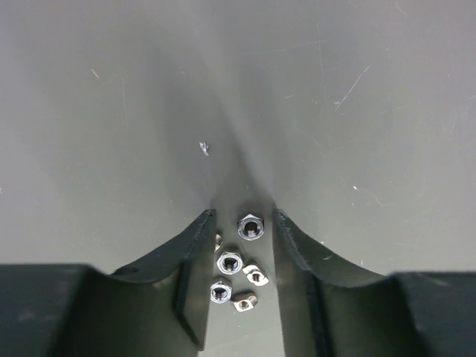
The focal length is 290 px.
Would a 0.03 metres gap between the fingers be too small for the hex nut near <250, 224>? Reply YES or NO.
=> NO
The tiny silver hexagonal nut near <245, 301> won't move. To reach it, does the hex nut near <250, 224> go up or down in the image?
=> down
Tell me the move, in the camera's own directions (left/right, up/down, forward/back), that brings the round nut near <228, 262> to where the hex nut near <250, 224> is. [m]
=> right: 0.012, then up: 0.022, then back: 0.007
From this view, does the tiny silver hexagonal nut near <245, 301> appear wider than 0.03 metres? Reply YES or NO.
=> NO
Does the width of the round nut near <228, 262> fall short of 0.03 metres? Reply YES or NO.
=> YES
